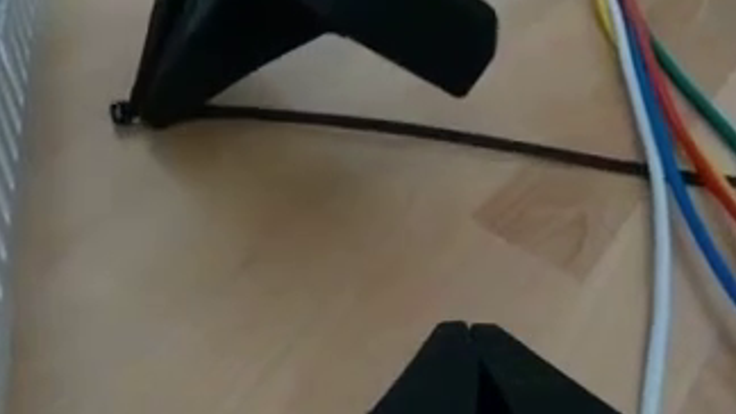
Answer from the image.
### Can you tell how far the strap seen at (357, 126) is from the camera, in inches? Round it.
about 11 in

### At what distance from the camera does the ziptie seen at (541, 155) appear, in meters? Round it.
about 0.27 m

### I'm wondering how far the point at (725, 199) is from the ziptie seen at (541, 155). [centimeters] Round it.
about 7 cm

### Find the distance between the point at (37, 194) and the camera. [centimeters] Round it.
about 24 cm

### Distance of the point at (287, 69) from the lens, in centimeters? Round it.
about 30 cm

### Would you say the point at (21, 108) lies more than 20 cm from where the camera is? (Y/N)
Y

